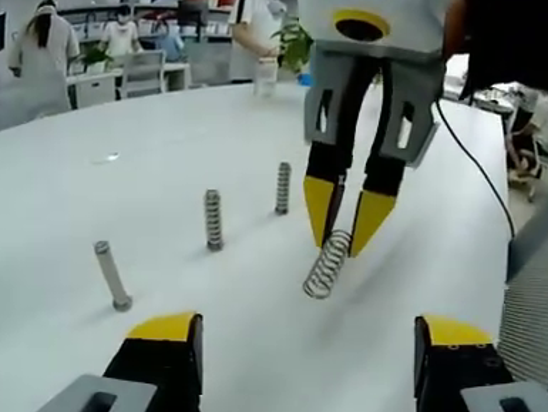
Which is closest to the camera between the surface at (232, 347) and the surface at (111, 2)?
the surface at (232, 347)
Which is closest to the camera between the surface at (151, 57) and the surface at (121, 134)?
the surface at (121, 134)
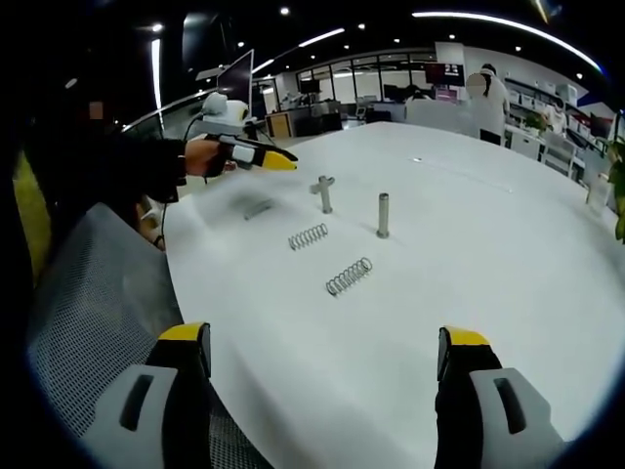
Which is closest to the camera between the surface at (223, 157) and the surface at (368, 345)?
the surface at (368, 345)
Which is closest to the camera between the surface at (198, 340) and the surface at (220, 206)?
the surface at (198, 340)
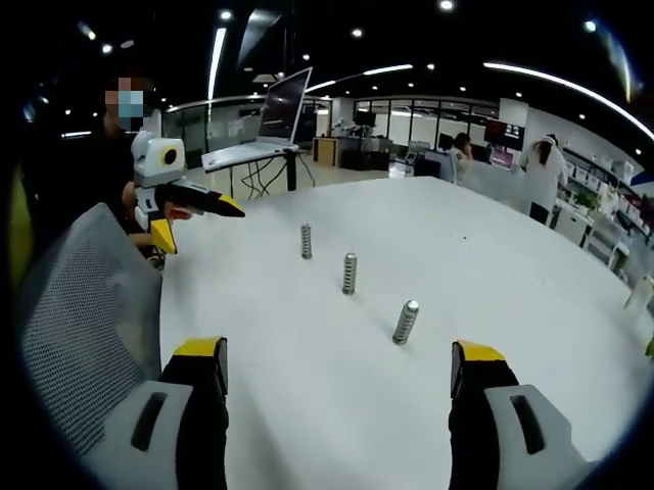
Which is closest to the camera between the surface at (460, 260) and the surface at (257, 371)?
the surface at (257, 371)
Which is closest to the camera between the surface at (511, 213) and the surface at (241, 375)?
the surface at (241, 375)
